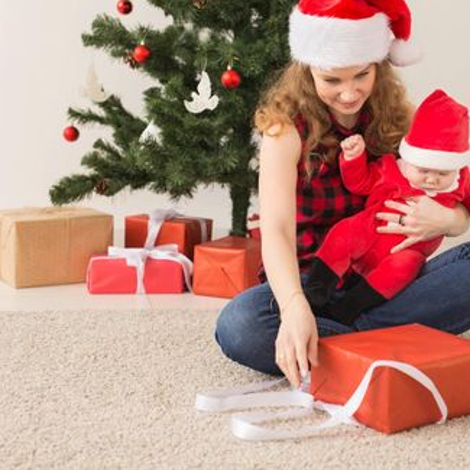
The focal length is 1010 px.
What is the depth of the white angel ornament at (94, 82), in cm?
252.1
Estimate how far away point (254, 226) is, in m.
2.561
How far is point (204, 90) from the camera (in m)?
2.373
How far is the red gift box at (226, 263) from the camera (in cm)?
245.3
